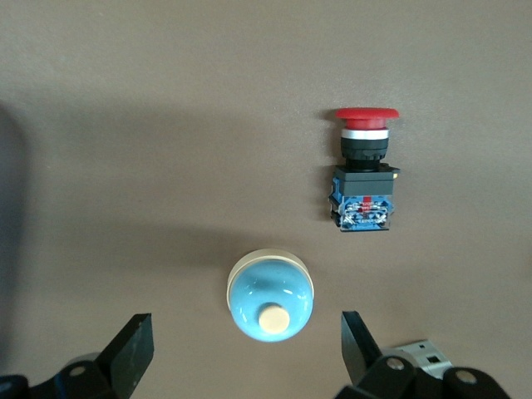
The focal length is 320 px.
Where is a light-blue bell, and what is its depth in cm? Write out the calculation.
Position in the image: (270, 290)
Edge pixels: (270, 249), (270, 341)
Apparent span = 341 - 249 = 92 px
Physical span ≈ 6.2 cm
Distance = focal length * physical span / apparent span = 320 * 6.2 / 92 = 21.6 cm
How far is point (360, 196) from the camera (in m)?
0.204
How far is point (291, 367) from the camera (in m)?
0.265
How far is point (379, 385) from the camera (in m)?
0.093
